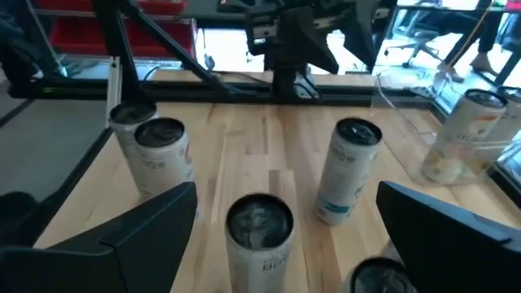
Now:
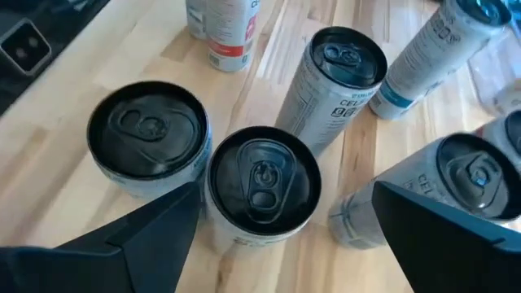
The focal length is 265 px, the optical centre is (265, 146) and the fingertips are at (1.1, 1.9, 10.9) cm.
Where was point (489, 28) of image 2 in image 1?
[370, 147]
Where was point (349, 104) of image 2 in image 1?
[272, 260]
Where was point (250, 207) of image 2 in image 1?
out of view
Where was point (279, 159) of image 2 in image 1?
out of view
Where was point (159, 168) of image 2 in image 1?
out of view
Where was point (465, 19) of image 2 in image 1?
[350, 146]
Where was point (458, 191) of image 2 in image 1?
out of view
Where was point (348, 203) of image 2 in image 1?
out of view
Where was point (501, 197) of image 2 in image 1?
out of view
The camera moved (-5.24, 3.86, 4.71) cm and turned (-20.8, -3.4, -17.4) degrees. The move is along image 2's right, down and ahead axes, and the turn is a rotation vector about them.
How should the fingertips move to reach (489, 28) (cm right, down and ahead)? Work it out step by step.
Match in image 1: (370, 147)
Lens distortion: small
Corrected for the turn = (370, 147) rotated by (20.8, 3.4, 17.4) degrees = (403, 84)
Shift in x = 403 - 489 = -86 px
Pixels from centre = 403 - 265 = 138 px
Depth = (focal length * move right - pixels from centre * move ahead) / shift = (265 * (-5.24) - 138 * 4.71) / (-86) = (-1388.6 - 649.98) / (-86) = -2038.58 / (-86) = 23.7 cm
Right of the camera: about 20.3 cm
Down from the camera: about -10.7 cm
Offset = (right, down, depth) - fingertips = (20.3, -10.7, 23.7) - (1.1, 1.9, 10.9) = (19.2, -12.6, 12.8) cm
If I closed now, would that point be between the fingertips? no
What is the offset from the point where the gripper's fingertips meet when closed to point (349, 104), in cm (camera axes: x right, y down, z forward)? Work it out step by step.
Match in image 1: (272, 260)
Lens distortion: small
Corrected for the turn = (272, 260) rotated by (20.8, 3.4, 17.4) degrees = (269, 158)
Shift in x = 269 - 349 = -80 px
Pixels from centre = 269 - 265 = 4 px
Depth = (focal length * move right - pixels from centre * move ahead) / shift = (265 * (-5.24) - 4 * 4.71) / (-80) = (-1388.6 - 18.84) / (-80) = -1407.44 / (-80) = 17.6 cm
Right of the camera = (x - centre x) * depth / focal length = (349 - 265) * 17.6 / 265 = 5.6 cm
Down from the camera = (y - centre y) * depth / focal length = (104 - 146) * 17.6 / 265 = -2.8 cm
Offset = (right, down, depth) - fingertips = (5.6, -2.8, 17.6) - (1.1, 1.9, 10.9) = (4.5, -4.7, 6.7) cm
If I closed now, would that point be between the fingertips? no
